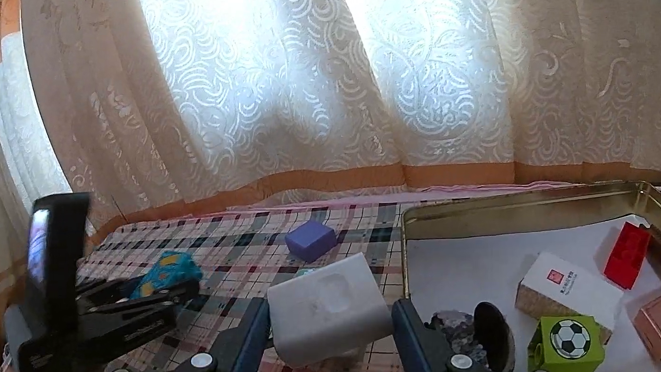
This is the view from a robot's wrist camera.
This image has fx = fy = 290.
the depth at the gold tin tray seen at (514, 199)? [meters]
0.208 m.
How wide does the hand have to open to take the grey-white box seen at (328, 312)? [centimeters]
4.6 cm.
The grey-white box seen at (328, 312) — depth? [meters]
0.110 m.
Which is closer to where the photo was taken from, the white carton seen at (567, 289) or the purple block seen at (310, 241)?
The white carton.
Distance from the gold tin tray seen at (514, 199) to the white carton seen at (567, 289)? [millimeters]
97 mm.
